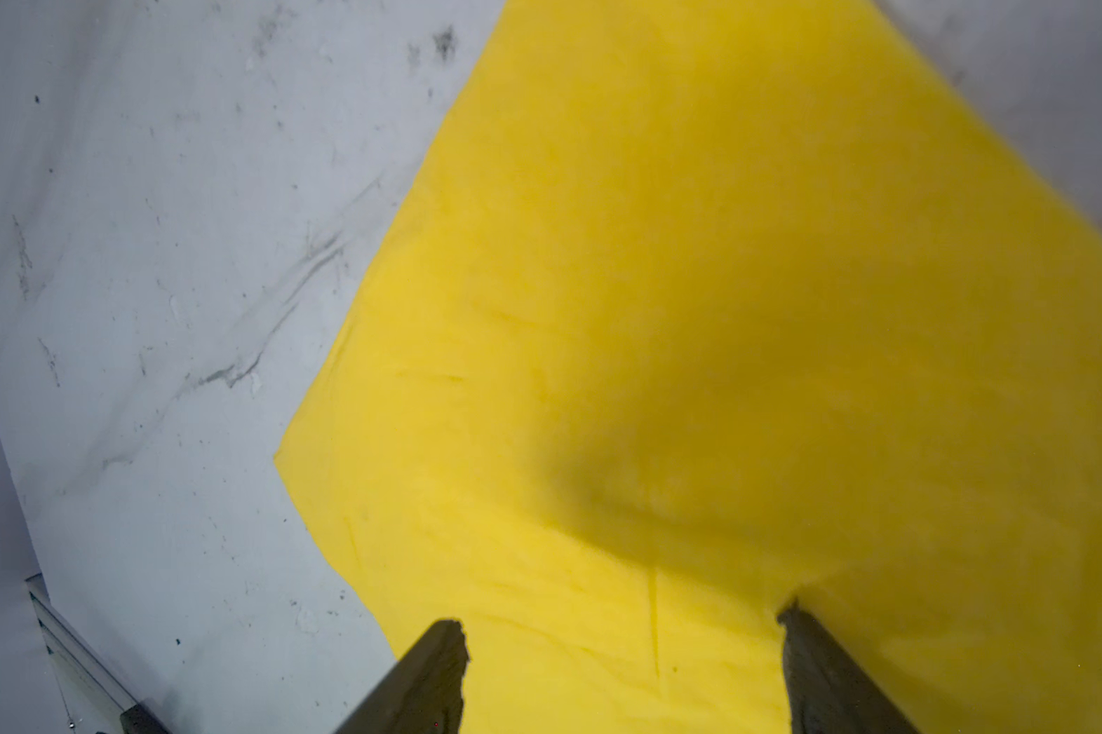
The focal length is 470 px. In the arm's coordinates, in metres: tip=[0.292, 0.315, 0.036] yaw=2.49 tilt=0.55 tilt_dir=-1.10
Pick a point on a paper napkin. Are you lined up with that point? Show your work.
Paper napkin: pixel (753, 291)
Going straight down, the gripper lands at: (643, 594)
Offset right in the picture ≈ 0.020 m
Offset up in the picture ≈ 0.064 m
Picture right, in the arm's axes = (cos(yaw), sin(yaw)) = (cos(2.49), sin(2.49)) = (-0.795, 0.606)
Picture up, in the arm's axes = (-sin(yaw), cos(yaw)) = (-0.606, -0.795)
Move = offset right × picture right + offset up × picture up = 0.020 × (-0.795, 0.606) + 0.064 × (-0.606, -0.795) = (-0.055, -0.039) m
New position = tip + move = (0.292, 0.315) + (-0.055, -0.039) = (0.237, 0.276) m
Distance to move = √((-0.055)² + (-0.039)²) = 0.067 m
Lined up (within 0.02 m)? 0.067 ≥ 0.02, so no
